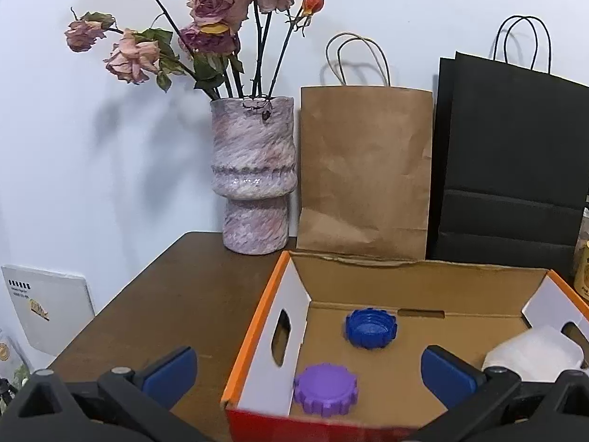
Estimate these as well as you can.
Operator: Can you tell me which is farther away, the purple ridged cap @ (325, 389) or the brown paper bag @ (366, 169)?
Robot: The brown paper bag
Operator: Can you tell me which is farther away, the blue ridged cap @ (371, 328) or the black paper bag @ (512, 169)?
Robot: The black paper bag
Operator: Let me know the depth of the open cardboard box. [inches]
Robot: 15.0 in
